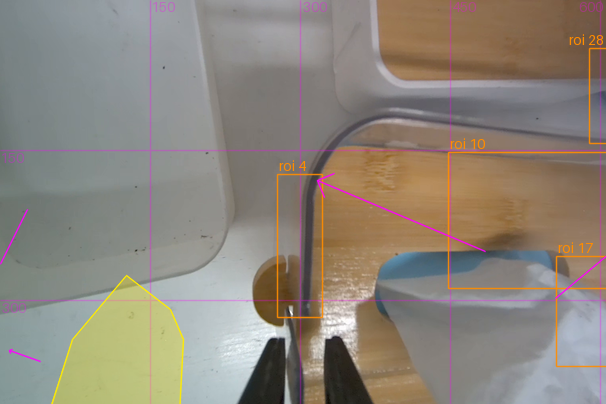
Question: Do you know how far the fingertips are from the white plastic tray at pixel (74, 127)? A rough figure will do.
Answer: 16 cm

